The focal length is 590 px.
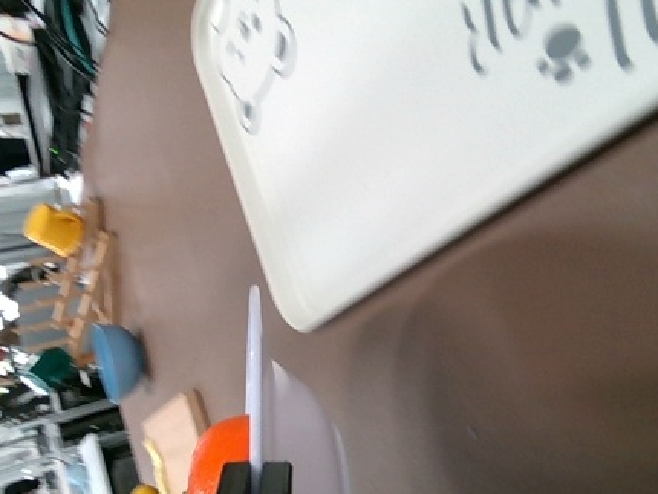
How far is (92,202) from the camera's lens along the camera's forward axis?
1.016 m

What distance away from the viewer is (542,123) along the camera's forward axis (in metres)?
0.232

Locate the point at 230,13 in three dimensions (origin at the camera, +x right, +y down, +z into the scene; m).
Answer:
(-0.073, -0.173, 0.442)

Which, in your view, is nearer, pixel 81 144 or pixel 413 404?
pixel 413 404

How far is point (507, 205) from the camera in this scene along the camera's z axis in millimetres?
256

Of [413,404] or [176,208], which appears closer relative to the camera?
[413,404]

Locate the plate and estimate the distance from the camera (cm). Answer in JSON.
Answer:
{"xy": [303, 422], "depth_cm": 30.6}

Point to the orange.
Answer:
(219, 461)

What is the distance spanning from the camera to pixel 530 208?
9.70 inches

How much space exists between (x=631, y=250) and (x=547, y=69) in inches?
2.86

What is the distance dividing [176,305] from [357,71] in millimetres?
471

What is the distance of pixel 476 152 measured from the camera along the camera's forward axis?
262mm

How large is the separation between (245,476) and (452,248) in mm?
174

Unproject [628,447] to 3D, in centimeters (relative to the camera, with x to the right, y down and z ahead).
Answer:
(11.3, 7.6, 22.4)

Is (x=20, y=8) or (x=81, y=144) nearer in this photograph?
(x=20, y=8)

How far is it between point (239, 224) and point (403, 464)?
0.247 m

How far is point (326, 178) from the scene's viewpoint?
14.44 inches

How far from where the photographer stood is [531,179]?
23.7cm

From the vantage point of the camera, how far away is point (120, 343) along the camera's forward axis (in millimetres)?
926
